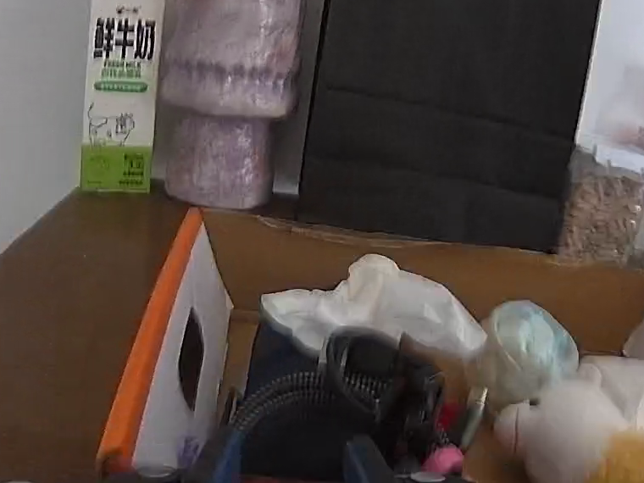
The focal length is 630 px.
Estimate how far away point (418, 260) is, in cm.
38.6
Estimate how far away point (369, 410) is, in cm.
22.3
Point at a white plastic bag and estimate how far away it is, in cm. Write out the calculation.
Location: (381, 297)
Edges: (261, 302), (463, 308)
Apparent span = √((463 − 261)² + (308 − 302)²) = 202 px
True span ≈ 9.4 cm
Depth = focal length × true span / apparent span = 630 × 9.4 / 202 = 29.3 cm
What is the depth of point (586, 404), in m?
0.27
